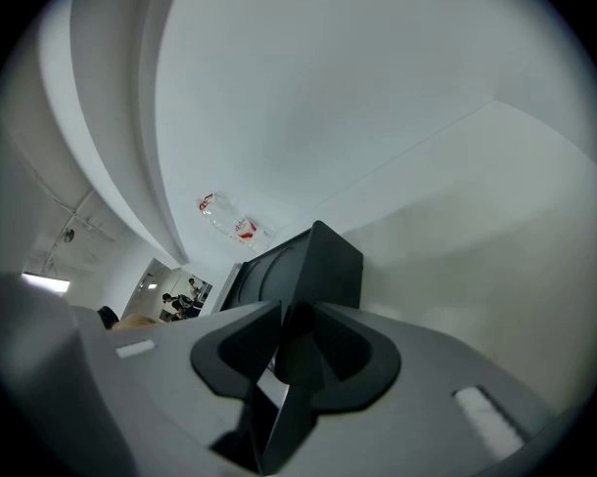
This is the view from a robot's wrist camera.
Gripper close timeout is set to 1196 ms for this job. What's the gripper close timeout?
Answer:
1196 ms
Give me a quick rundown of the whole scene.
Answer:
A wide-angle wrist view looks past dark gripper fingers into a pale, mostly bare area with a dark box-shaped object. A crinkly clear item lies near it. The room opens up on the left, with a ceiling light and people in the background.
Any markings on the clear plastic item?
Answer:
Yes, it has red markings on it.
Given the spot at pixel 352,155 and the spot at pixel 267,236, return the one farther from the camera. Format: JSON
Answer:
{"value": "spot at pixel 267,236"}
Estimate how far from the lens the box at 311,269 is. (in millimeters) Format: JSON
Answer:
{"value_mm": 129}
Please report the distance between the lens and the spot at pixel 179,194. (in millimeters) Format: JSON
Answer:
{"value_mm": 543}
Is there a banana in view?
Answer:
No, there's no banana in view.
